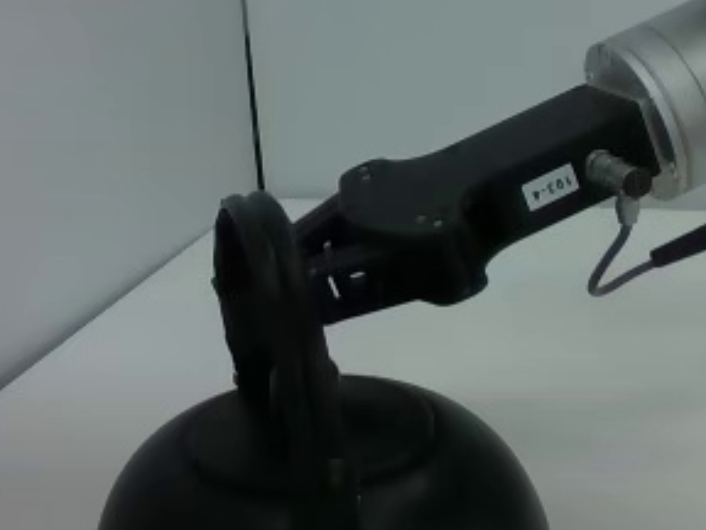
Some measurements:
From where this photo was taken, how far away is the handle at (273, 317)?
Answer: 38.8 centimeters.
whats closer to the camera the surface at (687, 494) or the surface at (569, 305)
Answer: The surface at (687, 494).
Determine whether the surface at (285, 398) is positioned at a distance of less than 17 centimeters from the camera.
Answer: No.
